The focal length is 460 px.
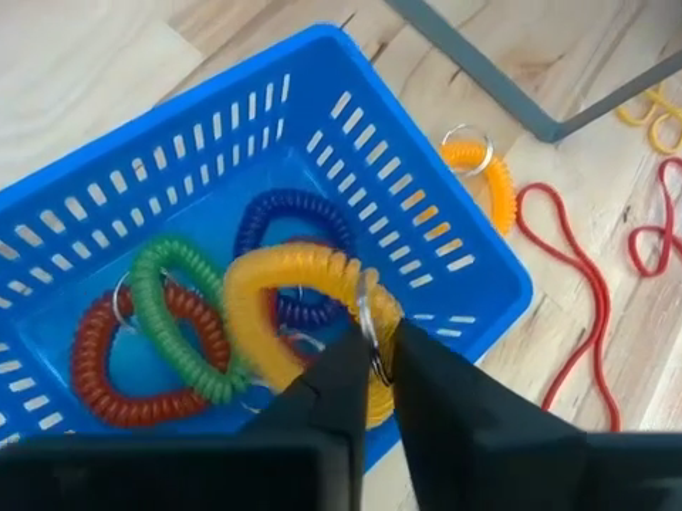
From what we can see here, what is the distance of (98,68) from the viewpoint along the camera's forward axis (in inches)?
7.10

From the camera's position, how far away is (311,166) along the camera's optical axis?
7.59 inches

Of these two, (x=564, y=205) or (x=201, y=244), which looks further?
(x=564, y=205)

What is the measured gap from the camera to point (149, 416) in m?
0.153

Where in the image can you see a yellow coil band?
[284,278]

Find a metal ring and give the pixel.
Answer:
[485, 163]

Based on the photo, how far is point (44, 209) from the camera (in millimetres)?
121

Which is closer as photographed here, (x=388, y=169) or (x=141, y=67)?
(x=388, y=169)

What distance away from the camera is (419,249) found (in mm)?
175

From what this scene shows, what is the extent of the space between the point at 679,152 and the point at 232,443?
0.318 meters

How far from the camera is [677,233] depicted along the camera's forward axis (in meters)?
0.252

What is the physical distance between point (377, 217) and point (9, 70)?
0.490 feet

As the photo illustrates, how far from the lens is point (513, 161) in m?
0.230

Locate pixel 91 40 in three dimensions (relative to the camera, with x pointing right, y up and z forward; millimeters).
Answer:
(-99, 86, 182)

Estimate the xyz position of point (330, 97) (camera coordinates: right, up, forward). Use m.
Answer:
(-0.004, 0.055, 0.161)

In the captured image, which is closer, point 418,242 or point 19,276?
point 19,276

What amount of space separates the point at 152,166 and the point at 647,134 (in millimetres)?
265

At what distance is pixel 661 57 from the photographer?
10.95 inches

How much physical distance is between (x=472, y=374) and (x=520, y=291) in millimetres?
80
